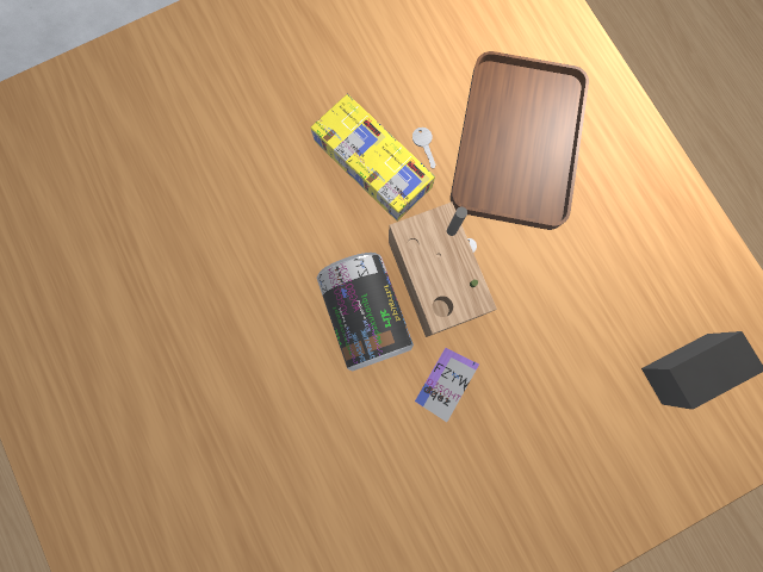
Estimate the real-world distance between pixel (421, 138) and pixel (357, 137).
0.085 metres
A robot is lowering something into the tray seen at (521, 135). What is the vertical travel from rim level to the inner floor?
0.014 metres
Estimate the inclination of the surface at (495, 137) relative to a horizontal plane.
0°
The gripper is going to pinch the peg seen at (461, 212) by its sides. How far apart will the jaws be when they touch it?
0.010 metres
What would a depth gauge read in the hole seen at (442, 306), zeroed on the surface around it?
0.034 metres
